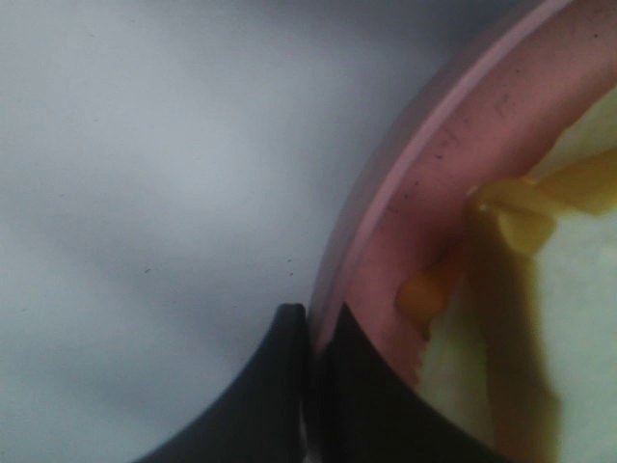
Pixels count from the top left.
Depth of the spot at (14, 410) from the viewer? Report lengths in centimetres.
Roughly 23.3 centimetres.
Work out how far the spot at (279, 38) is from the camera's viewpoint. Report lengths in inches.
Roughly 9.2 inches.
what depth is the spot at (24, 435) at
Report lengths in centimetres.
Roughly 23.7 centimetres.
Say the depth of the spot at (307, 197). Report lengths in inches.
Roughly 10.1 inches.
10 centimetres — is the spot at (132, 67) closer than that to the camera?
No.
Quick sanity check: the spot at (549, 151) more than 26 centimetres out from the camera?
No.
